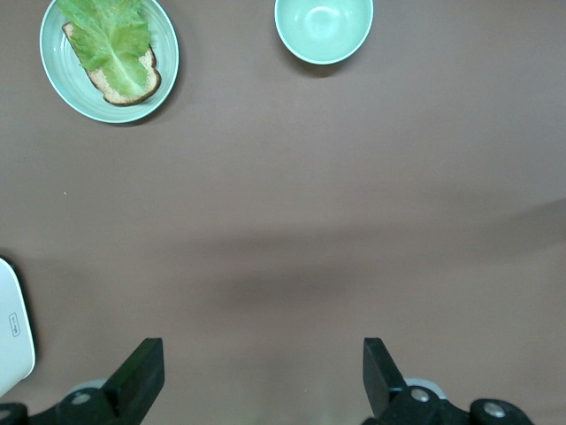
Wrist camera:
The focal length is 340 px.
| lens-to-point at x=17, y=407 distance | 9.9 centimetres |
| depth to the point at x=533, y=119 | 54.9 centimetres |
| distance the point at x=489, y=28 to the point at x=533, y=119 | 16.0 centimetres |
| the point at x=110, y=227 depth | 56.9 centimetres |
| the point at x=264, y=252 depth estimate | 58.2 centimetres |
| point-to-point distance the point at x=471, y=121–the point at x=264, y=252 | 39.9 centimetres |
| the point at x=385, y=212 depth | 57.2 centimetres |
